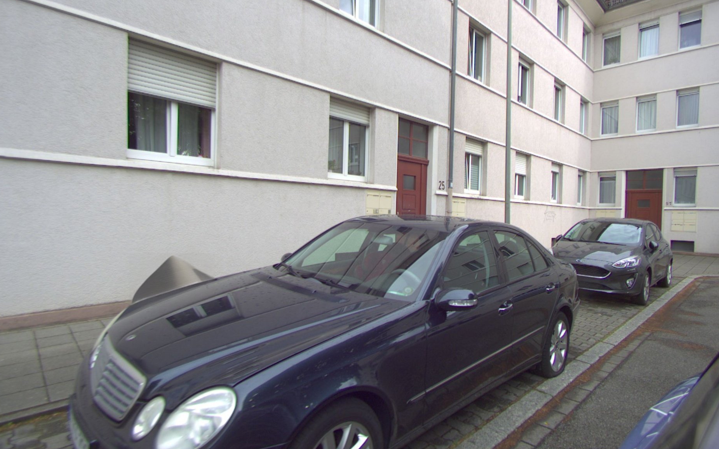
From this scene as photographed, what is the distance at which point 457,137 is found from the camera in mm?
9850

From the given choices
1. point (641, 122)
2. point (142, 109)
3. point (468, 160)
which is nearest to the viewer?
point (142, 109)

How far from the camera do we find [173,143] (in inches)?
207

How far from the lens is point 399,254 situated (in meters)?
3.69

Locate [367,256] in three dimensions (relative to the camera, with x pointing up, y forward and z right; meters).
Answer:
(-0.31, 3.79, 0.08)

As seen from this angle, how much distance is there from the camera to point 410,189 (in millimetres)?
8850

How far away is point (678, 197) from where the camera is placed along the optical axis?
15627 millimetres

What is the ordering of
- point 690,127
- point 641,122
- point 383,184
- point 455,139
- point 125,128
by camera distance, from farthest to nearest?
point 641,122, point 690,127, point 455,139, point 383,184, point 125,128

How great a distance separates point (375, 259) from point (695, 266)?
503 inches

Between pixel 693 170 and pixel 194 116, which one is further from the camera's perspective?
pixel 693 170

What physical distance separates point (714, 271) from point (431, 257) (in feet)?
37.0

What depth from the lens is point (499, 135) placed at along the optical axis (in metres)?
11.4

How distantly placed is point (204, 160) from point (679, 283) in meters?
10.2

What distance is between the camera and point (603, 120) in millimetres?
17428

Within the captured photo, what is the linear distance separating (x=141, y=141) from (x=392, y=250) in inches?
154

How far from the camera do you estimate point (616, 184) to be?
17.2 m

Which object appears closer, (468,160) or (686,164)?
(468,160)

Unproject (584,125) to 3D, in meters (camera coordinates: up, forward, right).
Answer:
(4.26, 17.32, 10.05)

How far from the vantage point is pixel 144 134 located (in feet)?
17.6

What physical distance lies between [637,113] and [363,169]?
14698mm

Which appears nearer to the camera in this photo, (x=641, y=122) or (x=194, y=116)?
(x=194, y=116)

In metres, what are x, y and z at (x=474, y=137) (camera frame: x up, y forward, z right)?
(2.32, 10.69, 3.18)

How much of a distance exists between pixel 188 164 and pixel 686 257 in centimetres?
1633
